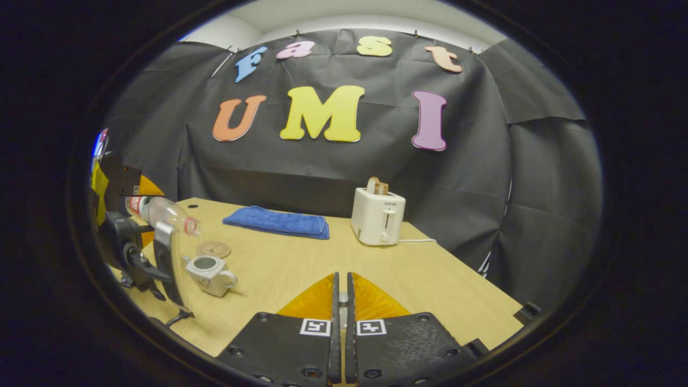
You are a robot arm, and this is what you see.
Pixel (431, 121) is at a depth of 54.3 centimeters.
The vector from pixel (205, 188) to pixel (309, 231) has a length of 74.2 centimeters.
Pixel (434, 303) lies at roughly 23.9 centimeters from the camera.
